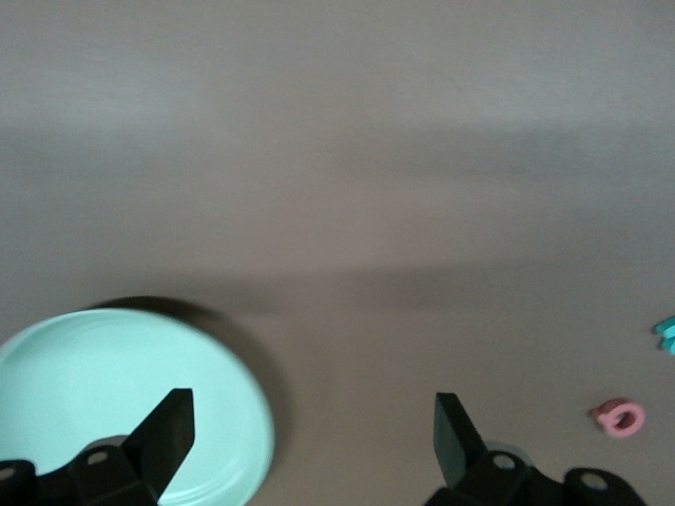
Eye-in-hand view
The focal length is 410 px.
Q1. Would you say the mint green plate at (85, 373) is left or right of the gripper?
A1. left

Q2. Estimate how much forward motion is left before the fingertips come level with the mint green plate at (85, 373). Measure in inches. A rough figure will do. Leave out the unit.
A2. 5

